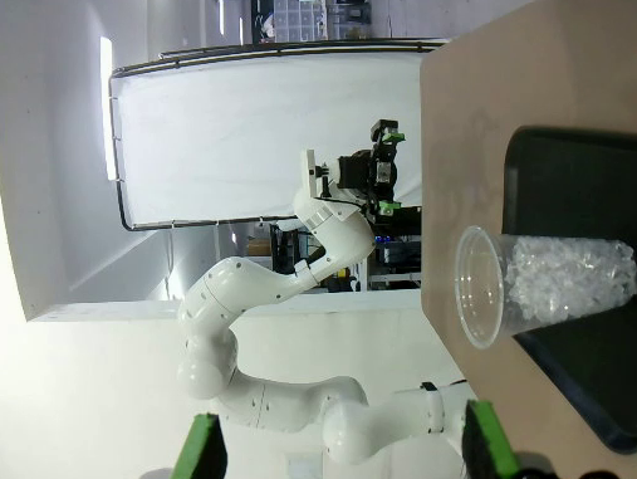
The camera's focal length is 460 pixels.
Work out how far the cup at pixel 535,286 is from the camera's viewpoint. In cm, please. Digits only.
29.6
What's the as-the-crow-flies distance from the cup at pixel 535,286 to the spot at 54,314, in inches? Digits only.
94.6
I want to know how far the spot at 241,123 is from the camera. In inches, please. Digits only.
94.5
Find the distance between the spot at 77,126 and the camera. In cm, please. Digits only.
269.2
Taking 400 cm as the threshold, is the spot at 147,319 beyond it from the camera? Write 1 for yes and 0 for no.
0
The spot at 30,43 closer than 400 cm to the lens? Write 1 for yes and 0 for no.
1
